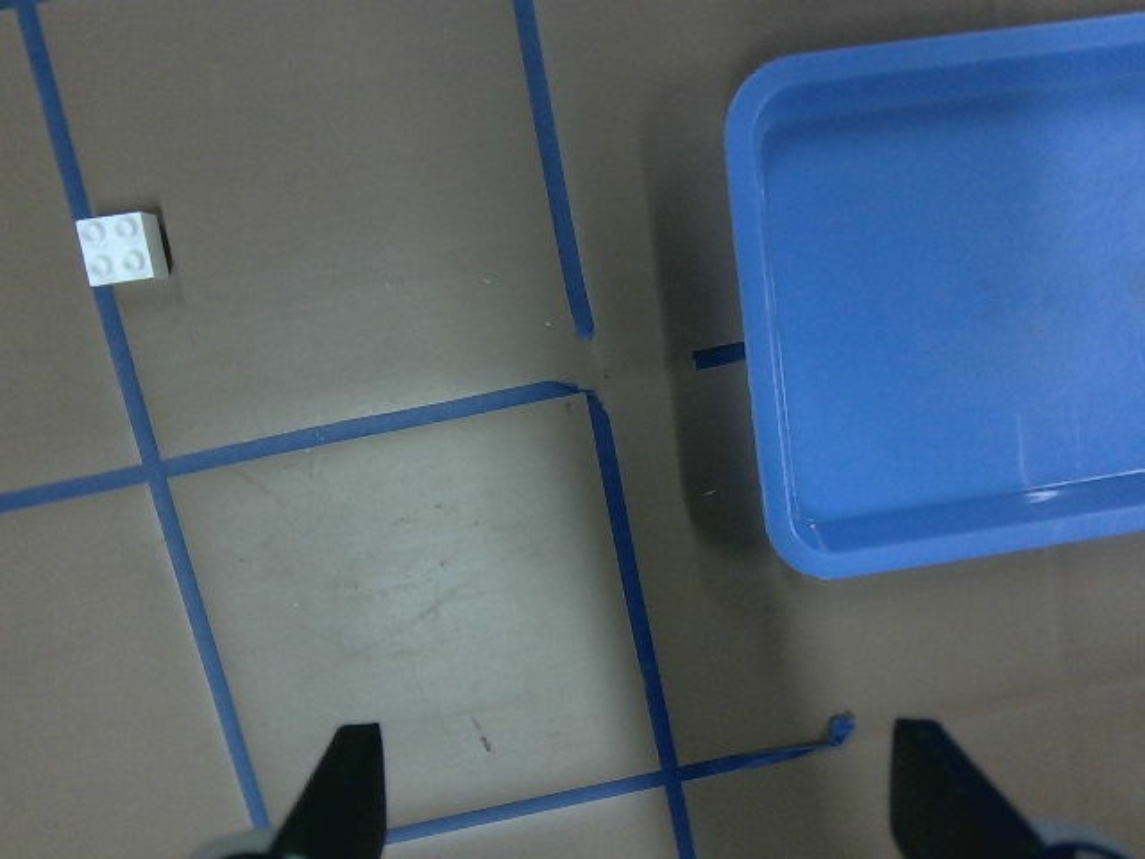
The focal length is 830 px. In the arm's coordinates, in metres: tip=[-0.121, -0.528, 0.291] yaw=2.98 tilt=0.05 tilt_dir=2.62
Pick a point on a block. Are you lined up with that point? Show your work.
Block: pixel (120, 246)
Where the gripper would land: (576, 466)
Gap right in the picture ≈ -0.224 m
Gap up in the picture ≈ 0.120 m
Picture right, in the arm's axes = (cos(yaw), sin(yaw)) = (cos(2.98), sin(2.98)) = (-0.987, 0.161)
Picture up, in the arm's axes = (-sin(yaw), cos(yaw)) = (-0.161, -0.987)
Move = gap right × picture right + gap up × picture up = -0.224 × (-0.987, 0.161) + 0.120 × (-0.161, -0.987) = (0.202, -0.155) m
Target = tip + move = (-0.121, -0.528) + (0.202, -0.155) = (0.081, -0.683) m
Length of the move = √(0.202² + (-0.155)²) = 0.255 m
Lined up (within 0.02 m)? 0.255 ≥ 0.02, so no
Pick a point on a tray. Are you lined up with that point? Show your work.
Tray: pixel (940, 192)
Where the gripper would land: (576, 466)
Gap right in the picture ≈ 0.195 m
Gap up in the picture ≈ 0.143 m
Picture right, in the arm's axes = (cos(yaw), sin(yaw)) = (cos(2.98), sin(2.98)) = (-0.987, 0.161)
Picture up, in the arm's axes = (-sin(yaw), cos(yaw)) = (-0.161, -0.987)
Move = gap right × picture right + gap up × picture up = 0.195 × (-0.987, 0.161) + 0.143 × (-0.161, -0.987) = (-0.215, -0.110) m
Target = tip + move = (-0.121, -0.528) + (-0.215, -0.110) = (-0.336, -0.638) m
Length of the move = √((-0.215)² + (-0.110)²) = 0.242 m
Lined up (within 0.02 m)? 0.242 ≥ 0.02, so no
